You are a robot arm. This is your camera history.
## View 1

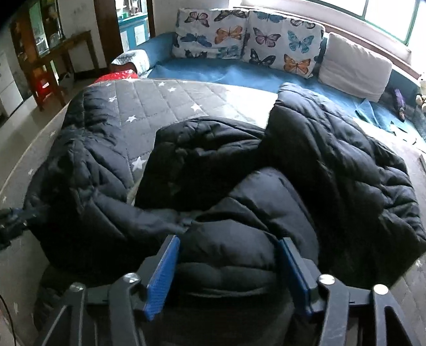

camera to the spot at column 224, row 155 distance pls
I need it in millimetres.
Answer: 186
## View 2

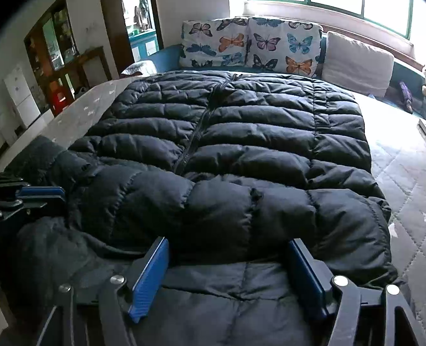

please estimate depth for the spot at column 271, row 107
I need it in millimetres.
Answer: 239
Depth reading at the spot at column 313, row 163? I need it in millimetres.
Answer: 171
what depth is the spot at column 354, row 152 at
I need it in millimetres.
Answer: 168
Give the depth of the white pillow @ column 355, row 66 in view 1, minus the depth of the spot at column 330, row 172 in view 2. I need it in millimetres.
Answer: 901
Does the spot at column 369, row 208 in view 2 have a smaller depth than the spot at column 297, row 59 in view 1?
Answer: yes
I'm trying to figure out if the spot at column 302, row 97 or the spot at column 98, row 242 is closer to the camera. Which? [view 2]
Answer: spot at column 98, row 242
